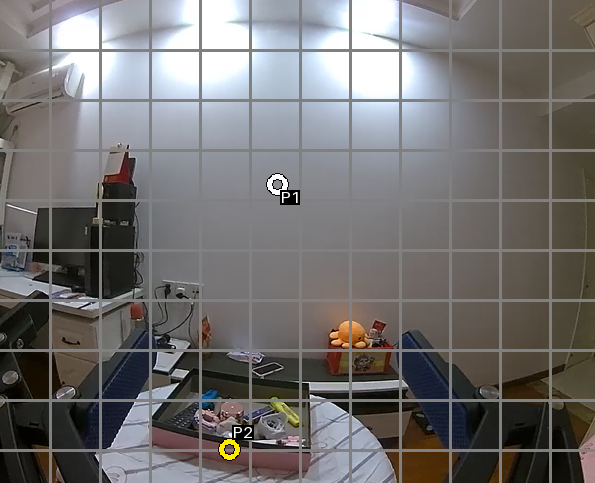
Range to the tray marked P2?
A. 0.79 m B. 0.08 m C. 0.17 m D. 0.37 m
D. 0.37 m
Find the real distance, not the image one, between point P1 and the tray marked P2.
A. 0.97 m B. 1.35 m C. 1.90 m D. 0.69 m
B. 1.35 m
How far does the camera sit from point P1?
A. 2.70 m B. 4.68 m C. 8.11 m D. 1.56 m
D. 1.56 m
